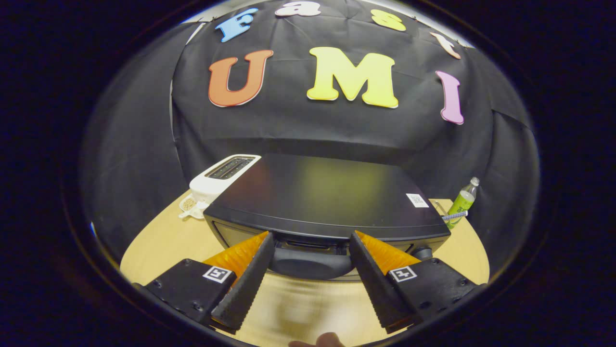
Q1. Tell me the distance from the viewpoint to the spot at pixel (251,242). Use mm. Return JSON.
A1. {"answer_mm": 115}

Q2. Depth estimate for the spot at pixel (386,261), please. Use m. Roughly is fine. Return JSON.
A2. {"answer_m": 0.08}

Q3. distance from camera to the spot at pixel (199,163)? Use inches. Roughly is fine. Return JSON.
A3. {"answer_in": 23}

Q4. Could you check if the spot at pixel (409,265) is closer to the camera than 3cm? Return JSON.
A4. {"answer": false}

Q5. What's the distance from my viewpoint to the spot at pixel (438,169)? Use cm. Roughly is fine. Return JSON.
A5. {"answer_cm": 57}

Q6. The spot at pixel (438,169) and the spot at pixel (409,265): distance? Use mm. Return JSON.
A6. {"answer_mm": 757}

